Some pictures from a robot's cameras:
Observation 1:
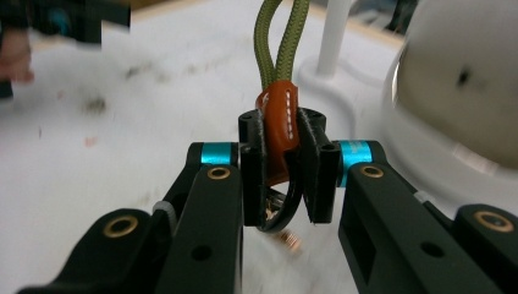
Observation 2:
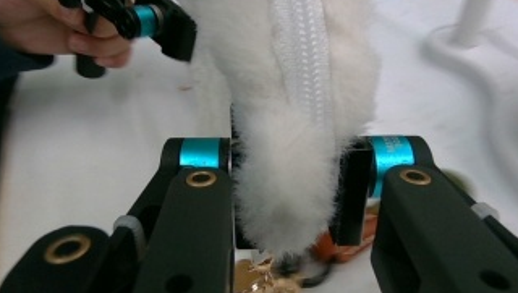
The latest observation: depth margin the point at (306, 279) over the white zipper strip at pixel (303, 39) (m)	0.089
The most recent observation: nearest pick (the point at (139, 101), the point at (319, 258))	point at (319, 258)
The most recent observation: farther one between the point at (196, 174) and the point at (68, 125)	point at (68, 125)
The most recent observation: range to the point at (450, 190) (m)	0.071
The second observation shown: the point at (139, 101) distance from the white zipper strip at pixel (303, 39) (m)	0.246
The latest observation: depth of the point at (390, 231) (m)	0.077
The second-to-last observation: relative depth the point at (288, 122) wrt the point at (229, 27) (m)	-0.266
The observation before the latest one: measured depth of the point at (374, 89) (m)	0.265
